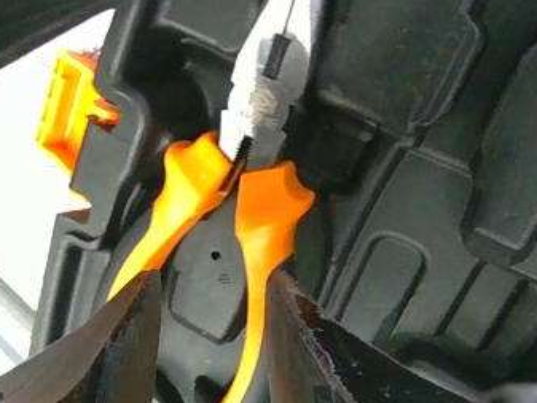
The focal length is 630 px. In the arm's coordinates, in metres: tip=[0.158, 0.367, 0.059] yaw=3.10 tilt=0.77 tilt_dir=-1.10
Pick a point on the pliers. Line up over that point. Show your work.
Pliers: at (270, 77)
Where the gripper would land: (253, 256)
Offset right in the image ≈ 0.006 m
Offset up in the image ≈ 0.048 m
Image right, in the arm's axes = (cos(yaw), sin(yaw)) = (cos(3.10), sin(3.10)) = (-0.999, 0.042)
Image up, in the arm's axes = (-sin(yaw), cos(yaw)) = (-0.042, -0.999)
Move = offset right × image right + offset up × image up = 0.006 × (-0.999, 0.042) + 0.048 × (-0.042, -0.999) = (-0.008, -0.048) m
Goal = tip + move = (0.158, 0.367) + (-0.008, -0.048) = (0.150, 0.319) m
Distance to move = √((-0.008)² + (-0.048)²) = 0.049 m
Lined up before moving (within 0.02 m)? 0.049 ≥ 0.02, so no
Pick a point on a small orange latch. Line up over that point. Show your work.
Small orange latch: at (61, 97)
Where the gripper would land: (253, 256)
Offset right in the image ≈ -0.080 m
Offset up in the image ≈ 0.042 m
Image right, in the arm's axes = (cos(yaw), sin(yaw)) = (cos(3.10), sin(3.10)) = (-0.999, 0.042)
Image up, in the arm's axes = (-sin(yaw), cos(yaw)) = (-0.042, -0.999)
Move = offset right × image right + offset up × image up = -0.080 × (-0.999, 0.042) + 0.042 × (-0.042, -0.999) = (0.078, -0.045) m
Goal = tip + move = (0.158, 0.367) + (0.078, -0.045) = (0.236, 0.322) m
Distance to move = √(0.078² + (-0.045)²) = 0.090 m
Lined up before moving (within 0.02 m)? 0.090 ≥ 0.02, so no
